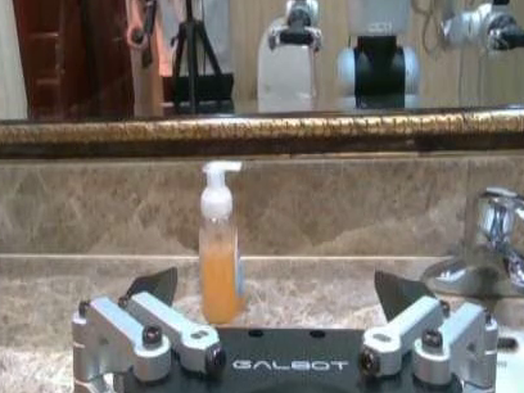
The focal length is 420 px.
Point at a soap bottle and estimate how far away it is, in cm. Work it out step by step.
Pixel: (220, 272)
Endpoints: (199, 243), (236, 242)
Size in the image = √((236 - 199)² + (243 - 242)²) = 37 px
Real size ≈ 4.7 cm
Distance = focal length × real size / size in the image = 420 × 4.7 / 37 = 53.4 cm
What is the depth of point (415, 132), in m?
0.580
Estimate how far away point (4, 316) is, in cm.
55.0
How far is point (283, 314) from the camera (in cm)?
52.9
